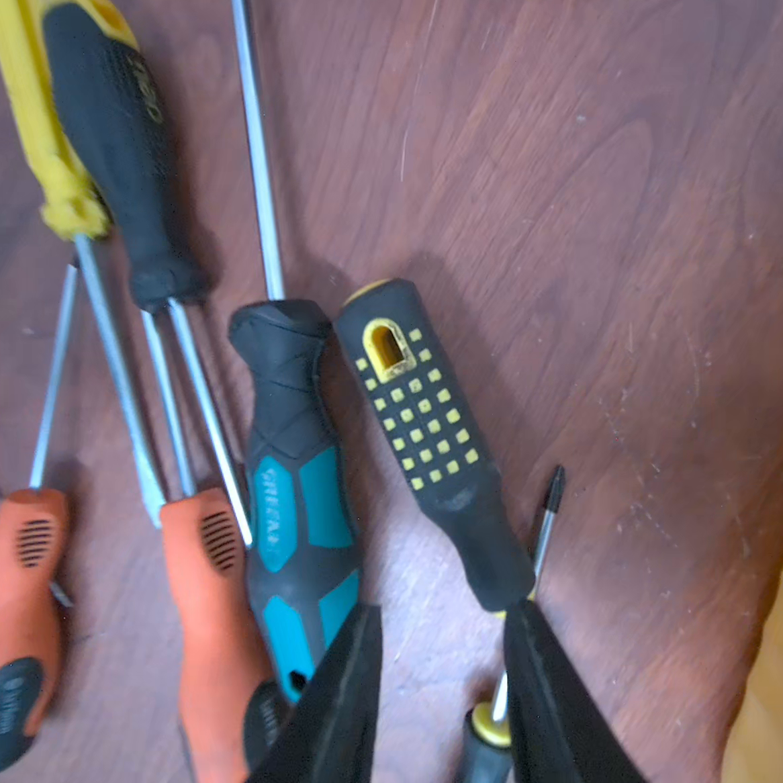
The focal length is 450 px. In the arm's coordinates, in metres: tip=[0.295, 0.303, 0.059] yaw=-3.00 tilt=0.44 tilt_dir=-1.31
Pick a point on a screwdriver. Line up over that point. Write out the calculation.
Screwdriver: pixel (389, 339)
Going straight down, the gripper lands at: (456, 566)
Gap right in the picture ≈ -0.019 m
Gap up in the picture ≈ 0.058 m
Picture right, in the arm's axes = (cos(yaw), sin(yaw)) = (cos(-3.00), sin(-3.00)) = (-0.990, -0.141)
Picture up, in the arm's axes = (-sin(yaw), cos(yaw)) = (0.141, -0.990)
Move = gap right × picture right + gap up × picture up = -0.019 × (-0.990, -0.141) + 0.058 × (0.141, -0.990) = (0.027, -0.055) m
New position = tip + move = (0.295, 0.303) + (0.027, -0.055) = (0.322, 0.248) m
Distance to move = √(0.027² + (-0.055)²) = 0.061 m
Lined up already (within 0.02 m)? 0.061 ≥ 0.02, so no
